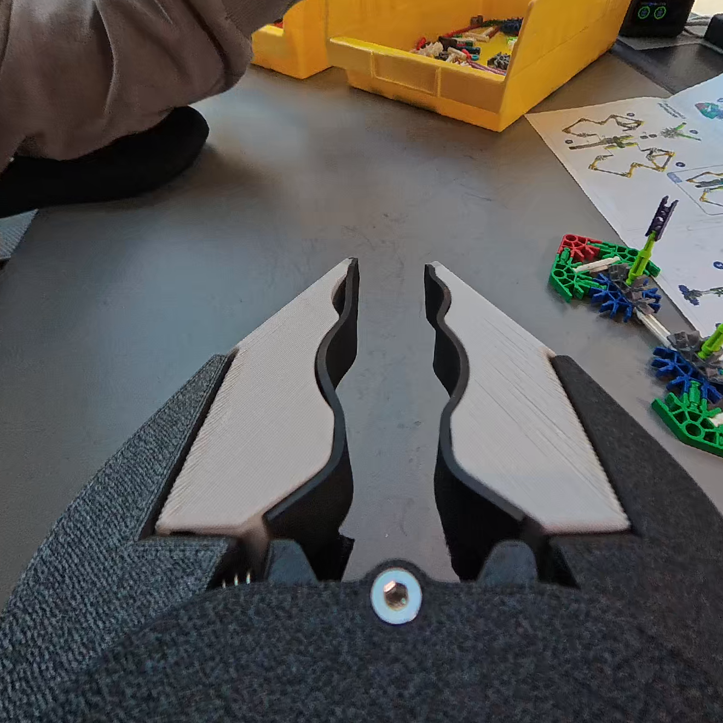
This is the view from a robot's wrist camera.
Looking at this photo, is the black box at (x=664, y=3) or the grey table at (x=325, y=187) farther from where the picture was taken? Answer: the black box
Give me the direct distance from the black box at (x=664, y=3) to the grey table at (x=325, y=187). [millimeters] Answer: 484mm
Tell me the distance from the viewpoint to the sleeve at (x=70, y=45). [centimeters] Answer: 29.6cm
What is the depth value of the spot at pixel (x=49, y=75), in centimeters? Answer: 30.3cm
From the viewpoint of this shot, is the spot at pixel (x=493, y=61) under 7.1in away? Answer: no
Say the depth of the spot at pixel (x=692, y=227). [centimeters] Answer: 27.3cm
